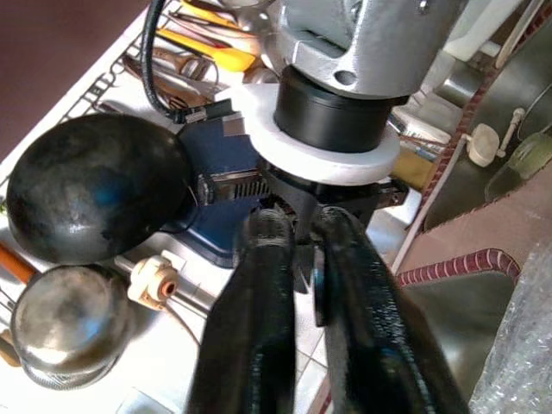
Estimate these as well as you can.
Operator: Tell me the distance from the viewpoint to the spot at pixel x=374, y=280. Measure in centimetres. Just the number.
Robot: 6.6
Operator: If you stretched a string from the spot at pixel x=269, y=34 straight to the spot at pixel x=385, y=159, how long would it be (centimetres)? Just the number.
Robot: 68.0
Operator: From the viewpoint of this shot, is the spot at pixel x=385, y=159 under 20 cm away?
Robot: yes
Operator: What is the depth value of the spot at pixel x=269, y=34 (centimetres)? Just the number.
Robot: 72.2
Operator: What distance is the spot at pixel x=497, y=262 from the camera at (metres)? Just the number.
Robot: 0.295
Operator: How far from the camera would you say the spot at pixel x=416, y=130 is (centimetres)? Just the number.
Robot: 67.5
